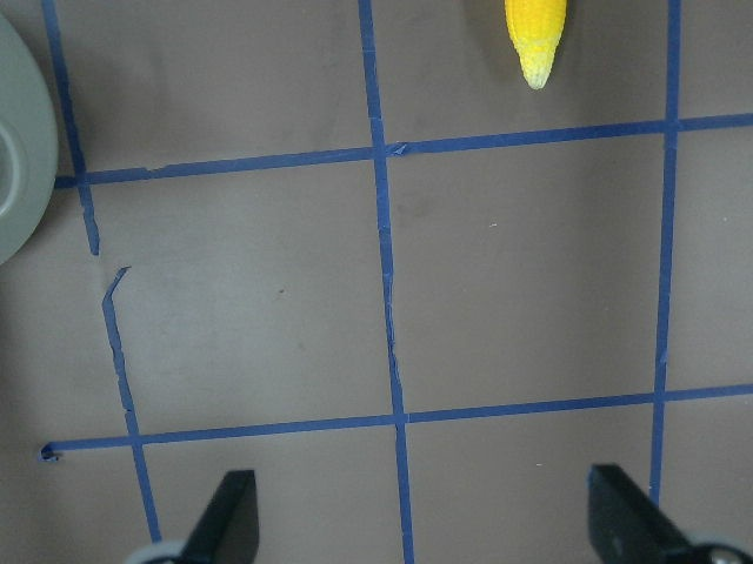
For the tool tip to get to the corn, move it 95mm right, 218mm up and 245mm forward.
